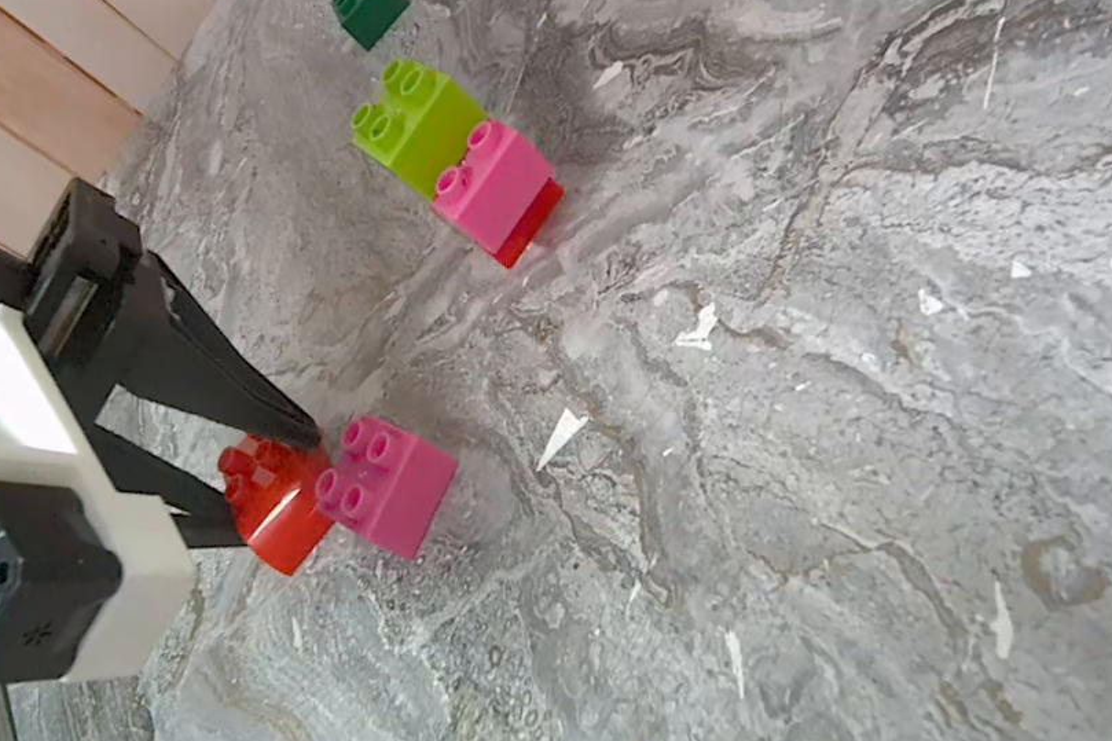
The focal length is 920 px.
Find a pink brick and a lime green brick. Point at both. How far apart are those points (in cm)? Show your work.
Pink brick: at (498, 182), depth ≈ 28.8 cm
Lime green brick: at (415, 131), depth ≈ 28.3 cm
Gap across the image ≈ 2.8 cm
Depth gap = 28.8 − 28.3 = 0.5 cm
Distance = √(gap across the image² + depth gap²) = √(2.8² + 0.5²) = 2.8 cm
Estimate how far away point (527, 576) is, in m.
0.254
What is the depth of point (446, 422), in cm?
30.7
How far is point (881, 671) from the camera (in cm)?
18.4
